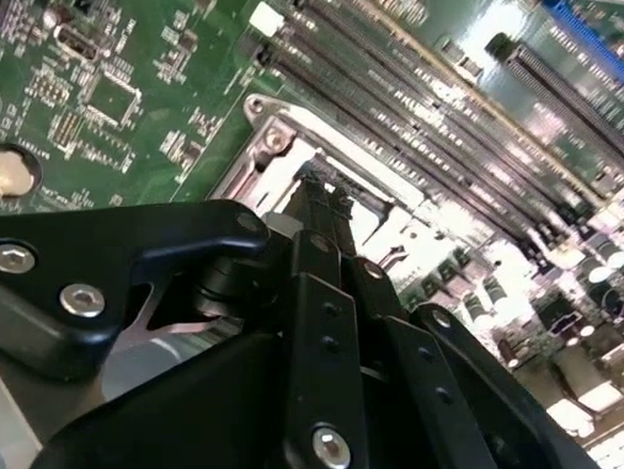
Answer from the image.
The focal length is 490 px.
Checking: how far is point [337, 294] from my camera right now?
4 inches or so.
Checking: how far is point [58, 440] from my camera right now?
2 inches or so.
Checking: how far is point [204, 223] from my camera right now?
4 inches or so.
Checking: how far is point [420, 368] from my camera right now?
3 inches or so.
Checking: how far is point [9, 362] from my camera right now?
3 inches or so.
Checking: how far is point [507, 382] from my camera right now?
4 inches or so.
